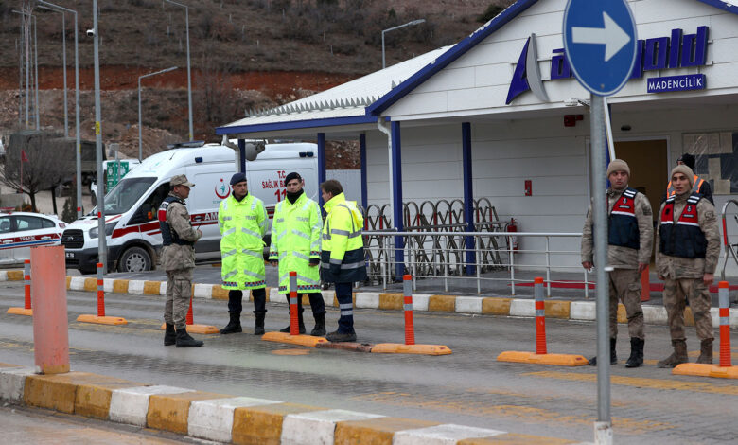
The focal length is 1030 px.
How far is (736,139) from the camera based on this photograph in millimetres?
16719

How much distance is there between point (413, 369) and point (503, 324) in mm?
3897

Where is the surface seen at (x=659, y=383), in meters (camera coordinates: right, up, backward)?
(2.52, -1.40, -8.93)

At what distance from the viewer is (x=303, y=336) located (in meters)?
12.4

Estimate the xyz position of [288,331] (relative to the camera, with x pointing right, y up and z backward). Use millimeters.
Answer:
(-1015, -1371, -12945)

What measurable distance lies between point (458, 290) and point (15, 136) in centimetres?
4216

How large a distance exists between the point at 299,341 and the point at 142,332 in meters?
2.79

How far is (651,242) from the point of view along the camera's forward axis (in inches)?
382

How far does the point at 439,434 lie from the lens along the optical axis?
21.1ft

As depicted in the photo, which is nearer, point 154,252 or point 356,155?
point 154,252

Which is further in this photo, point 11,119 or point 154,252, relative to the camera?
point 11,119

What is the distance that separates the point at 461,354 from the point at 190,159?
13918 mm

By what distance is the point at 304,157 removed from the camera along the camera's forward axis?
26.3m

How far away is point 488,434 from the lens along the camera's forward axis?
252 inches

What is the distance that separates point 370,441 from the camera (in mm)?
6652

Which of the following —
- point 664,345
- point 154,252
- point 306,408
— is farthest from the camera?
point 154,252

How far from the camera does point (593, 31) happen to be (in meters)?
5.62

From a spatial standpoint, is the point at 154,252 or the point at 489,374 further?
the point at 154,252

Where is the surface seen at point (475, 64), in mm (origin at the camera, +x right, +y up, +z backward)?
(1757, 2601, -17031)

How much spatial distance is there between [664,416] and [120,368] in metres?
5.73

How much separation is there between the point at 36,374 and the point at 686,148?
11.8 metres

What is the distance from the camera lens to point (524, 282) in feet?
52.4

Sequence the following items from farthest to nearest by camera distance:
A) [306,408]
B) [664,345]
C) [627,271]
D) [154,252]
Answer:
[154,252], [664,345], [627,271], [306,408]
